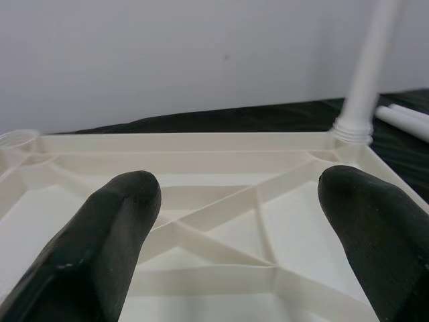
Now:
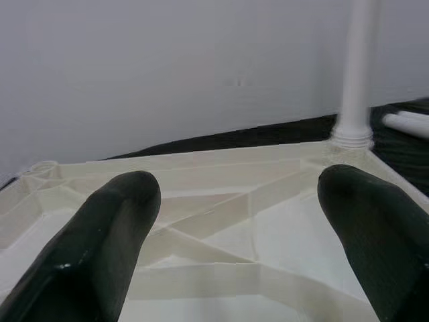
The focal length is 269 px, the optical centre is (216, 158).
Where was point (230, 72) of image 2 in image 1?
[231, 47]
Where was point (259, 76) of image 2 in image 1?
[259, 54]
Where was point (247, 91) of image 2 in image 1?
[246, 69]
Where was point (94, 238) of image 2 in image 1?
on the gripper
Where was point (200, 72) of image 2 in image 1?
[199, 45]
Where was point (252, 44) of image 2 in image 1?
[256, 19]
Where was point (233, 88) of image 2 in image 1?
[232, 65]
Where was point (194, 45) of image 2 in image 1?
[195, 13]
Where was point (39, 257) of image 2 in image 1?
on the gripper
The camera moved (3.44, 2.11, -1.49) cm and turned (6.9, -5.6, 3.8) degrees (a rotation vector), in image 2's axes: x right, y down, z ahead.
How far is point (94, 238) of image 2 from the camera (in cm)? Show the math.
Same point in image 1: it moves with the camera, so can't triangulate
Depth ≈ 5.9 cm
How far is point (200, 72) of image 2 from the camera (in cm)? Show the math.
Same point in image 1: (199, 45)
Lens distortion: small
With the camera's turn undone = (199, 45) rotated by (-6.9, 5.6, -3.8) degrees = (219, 82)
Parallax in x = 219 - 200 = 19 px
Pixels from centre = 219 - 216 = 3 px
Depth = (focal length × move right - pixels from centre × move ahead) / parallax = (269 × 3.44 - 3 × (-1.49)) / 19 = (925.36 - (-4.47)) / 19 = 929.83 / 19 = 48.9 cm
